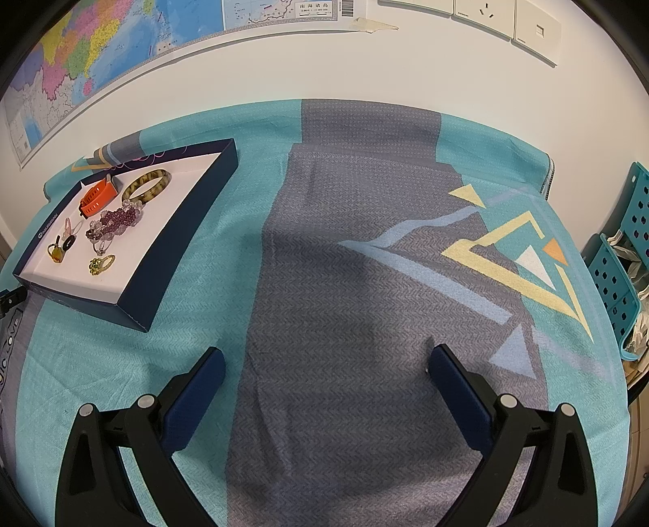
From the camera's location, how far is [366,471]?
3.10 inches

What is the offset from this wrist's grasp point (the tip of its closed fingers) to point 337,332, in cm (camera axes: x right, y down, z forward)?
(0.5, -1.1, -1.0)

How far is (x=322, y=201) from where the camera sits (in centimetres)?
17.8

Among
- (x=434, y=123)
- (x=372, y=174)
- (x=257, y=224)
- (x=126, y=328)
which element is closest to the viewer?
(x=126, y=328)

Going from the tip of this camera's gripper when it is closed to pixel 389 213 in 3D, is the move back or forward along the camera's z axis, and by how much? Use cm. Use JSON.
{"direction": "forward", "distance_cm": 4.0}

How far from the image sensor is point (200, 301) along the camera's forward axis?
0.430 ft

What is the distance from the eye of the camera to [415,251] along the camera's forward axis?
145 millimetres

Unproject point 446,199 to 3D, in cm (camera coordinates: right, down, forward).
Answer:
(10.1, -6.8, 18.4)

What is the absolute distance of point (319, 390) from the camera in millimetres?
102

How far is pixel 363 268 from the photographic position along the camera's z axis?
0.14 m

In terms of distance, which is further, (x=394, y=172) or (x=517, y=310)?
(x=394, y=172)

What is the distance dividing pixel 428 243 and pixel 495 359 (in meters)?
0.08

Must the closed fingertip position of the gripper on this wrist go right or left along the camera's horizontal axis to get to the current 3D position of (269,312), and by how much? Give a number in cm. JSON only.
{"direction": "left", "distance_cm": 3.0}

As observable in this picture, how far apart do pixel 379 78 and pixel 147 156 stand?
0.28 meters

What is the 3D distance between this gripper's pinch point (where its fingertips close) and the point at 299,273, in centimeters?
4.4

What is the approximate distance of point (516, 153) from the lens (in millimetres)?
233

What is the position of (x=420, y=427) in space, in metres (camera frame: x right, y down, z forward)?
(0.042, 0.064, 0.090)

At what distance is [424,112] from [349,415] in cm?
31.1

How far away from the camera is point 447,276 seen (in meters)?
0.13

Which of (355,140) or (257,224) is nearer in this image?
(257,224)

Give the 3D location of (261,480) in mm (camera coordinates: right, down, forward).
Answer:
(-26, 83, 76)

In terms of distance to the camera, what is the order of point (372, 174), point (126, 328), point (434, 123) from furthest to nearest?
point (434, 123), point (372, 174), point (126, 328)

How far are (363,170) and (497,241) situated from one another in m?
0.13

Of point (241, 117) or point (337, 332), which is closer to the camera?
point (337, 332)

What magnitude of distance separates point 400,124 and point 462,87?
0.339 feet

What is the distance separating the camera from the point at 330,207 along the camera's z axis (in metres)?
0.17

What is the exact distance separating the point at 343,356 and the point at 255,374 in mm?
42
